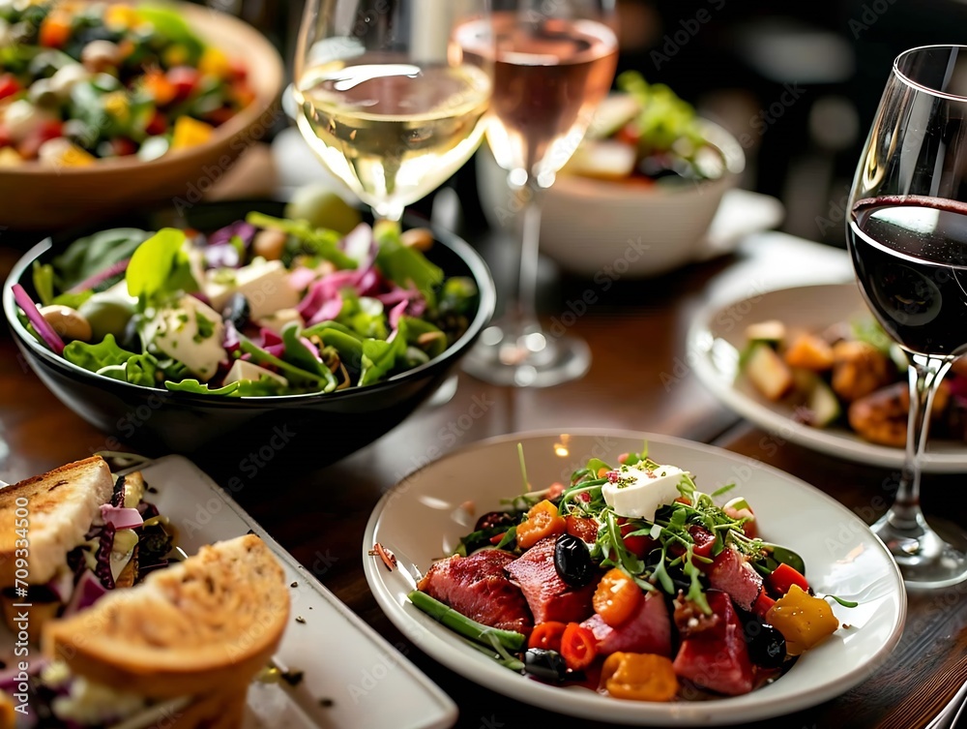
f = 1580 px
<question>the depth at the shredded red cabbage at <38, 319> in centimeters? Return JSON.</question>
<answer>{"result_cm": 81.0}</answer>
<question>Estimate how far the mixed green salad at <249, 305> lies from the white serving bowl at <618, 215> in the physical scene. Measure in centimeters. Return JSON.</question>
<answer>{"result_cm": 28.5}</answer>
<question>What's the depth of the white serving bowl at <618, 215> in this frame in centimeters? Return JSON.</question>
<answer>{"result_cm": 102.5}</answer>
